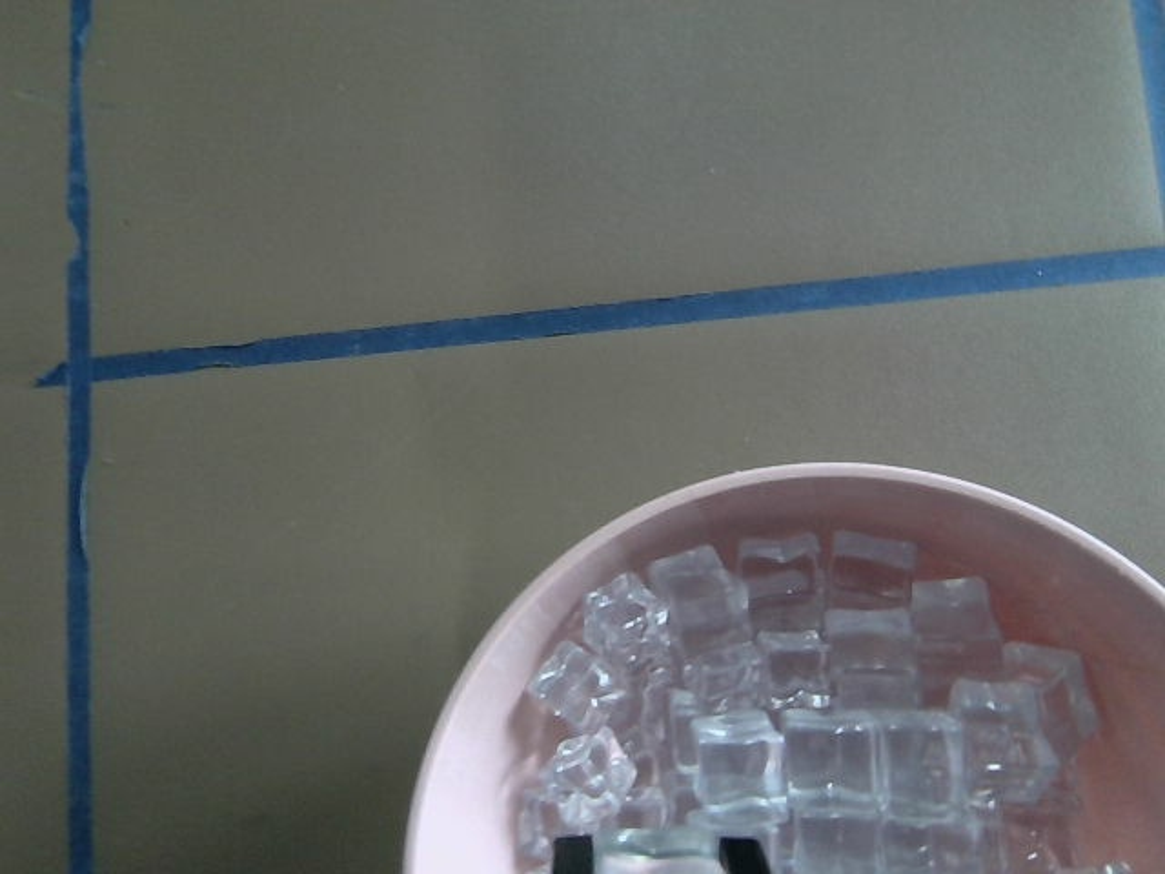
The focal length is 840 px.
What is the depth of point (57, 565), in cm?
32.5
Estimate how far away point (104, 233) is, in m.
0.336
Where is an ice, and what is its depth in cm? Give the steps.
Position in the image: (871, 569)
Opposite edges: (831, 567), (910, 577)
Span in the image = sqrt((910 - 831)^2 + (577 - 567)^2) = 80 px
True span: about 2.2 cm
Depth = focal length * true span / span in the image = 840 * 2.2 / 80 = 23.1 cm
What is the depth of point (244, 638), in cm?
31.3
